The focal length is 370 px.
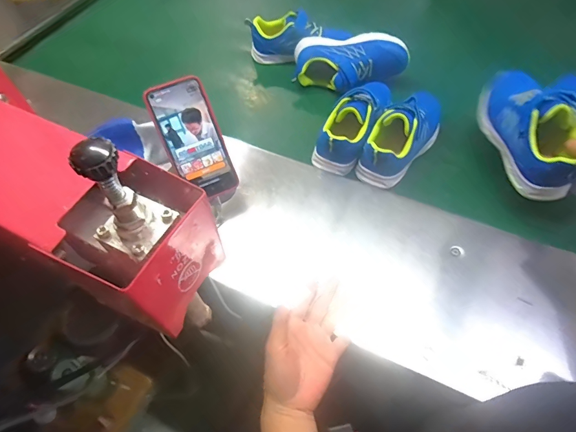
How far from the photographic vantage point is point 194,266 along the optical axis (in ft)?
0.791

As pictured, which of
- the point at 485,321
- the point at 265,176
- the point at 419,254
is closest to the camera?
the point at 485,321

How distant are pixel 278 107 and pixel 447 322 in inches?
18.92

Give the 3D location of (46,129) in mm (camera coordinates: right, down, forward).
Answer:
(-161, -58, 247)

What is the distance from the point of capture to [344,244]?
1.812ft

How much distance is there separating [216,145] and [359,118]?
0.755ft

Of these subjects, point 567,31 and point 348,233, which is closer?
point 348,233

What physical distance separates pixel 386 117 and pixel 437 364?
1.173 ft

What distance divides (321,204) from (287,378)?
269mm

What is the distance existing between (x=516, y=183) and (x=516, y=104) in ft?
0.383

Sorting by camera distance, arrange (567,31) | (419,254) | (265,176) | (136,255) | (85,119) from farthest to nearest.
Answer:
(567,31) > (85,119) > (265,176) > (419,254) > (136,255)

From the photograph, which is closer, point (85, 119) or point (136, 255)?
point (136, 255)

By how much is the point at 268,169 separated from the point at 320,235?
5.48 inches

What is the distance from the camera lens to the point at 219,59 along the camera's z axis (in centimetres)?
81.8

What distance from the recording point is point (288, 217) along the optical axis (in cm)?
56.8

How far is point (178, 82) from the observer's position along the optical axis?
0.486 metres

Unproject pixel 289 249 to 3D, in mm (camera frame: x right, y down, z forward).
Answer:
(3, 50, 556)

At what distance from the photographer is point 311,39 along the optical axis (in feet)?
2.350

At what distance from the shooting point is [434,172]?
620 millimetres

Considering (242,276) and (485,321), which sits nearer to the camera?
(485,321)

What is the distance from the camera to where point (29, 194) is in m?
0.217

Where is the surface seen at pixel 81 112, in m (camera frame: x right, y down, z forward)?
(-0.379, -0.190, 0.679)

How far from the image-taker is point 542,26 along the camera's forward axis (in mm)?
951
